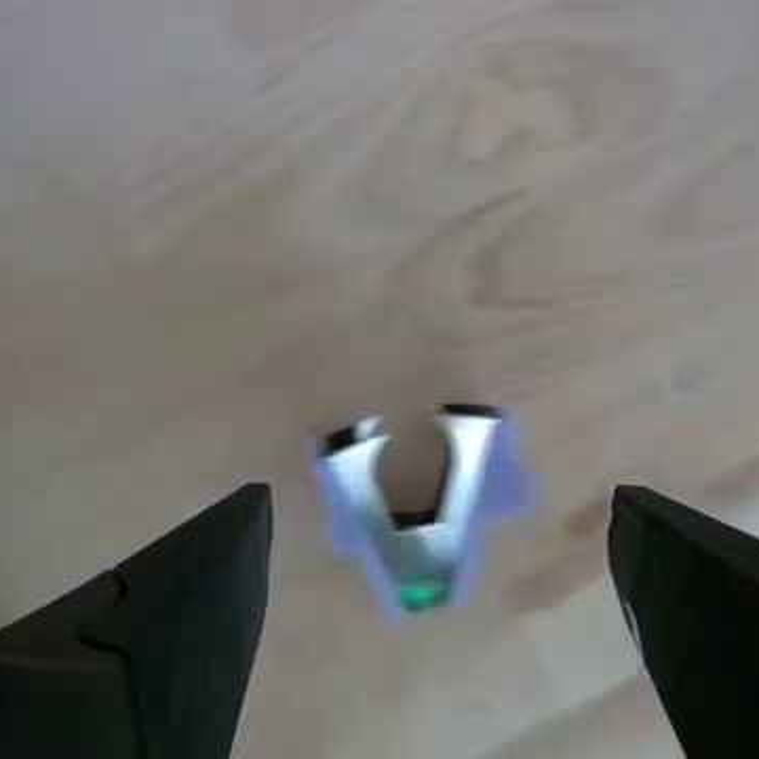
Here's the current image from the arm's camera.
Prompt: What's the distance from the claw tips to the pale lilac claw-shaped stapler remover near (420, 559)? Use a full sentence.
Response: The separation between the fingertips and the pale lilac claw-shaped stapler remover near (420, 559) measures 0.055 m.

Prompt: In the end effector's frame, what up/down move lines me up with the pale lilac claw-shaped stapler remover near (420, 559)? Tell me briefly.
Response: Go 0.038 m down.

